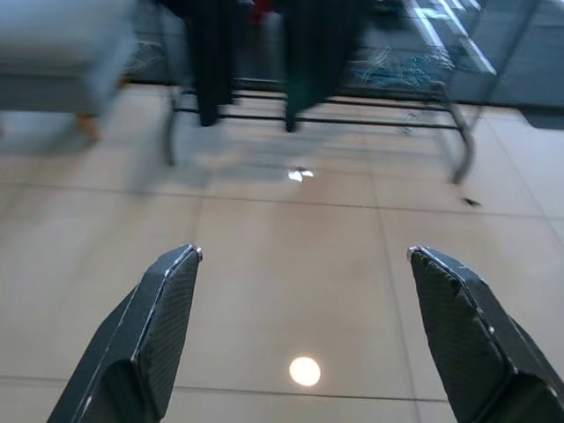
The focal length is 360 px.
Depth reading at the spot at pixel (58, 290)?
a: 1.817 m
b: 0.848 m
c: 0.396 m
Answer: b
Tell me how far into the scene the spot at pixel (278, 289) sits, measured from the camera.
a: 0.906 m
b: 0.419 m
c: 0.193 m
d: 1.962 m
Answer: a
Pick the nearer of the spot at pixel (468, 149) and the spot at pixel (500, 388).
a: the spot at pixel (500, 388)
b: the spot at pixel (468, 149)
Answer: a
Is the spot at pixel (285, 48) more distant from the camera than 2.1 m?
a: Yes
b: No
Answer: b
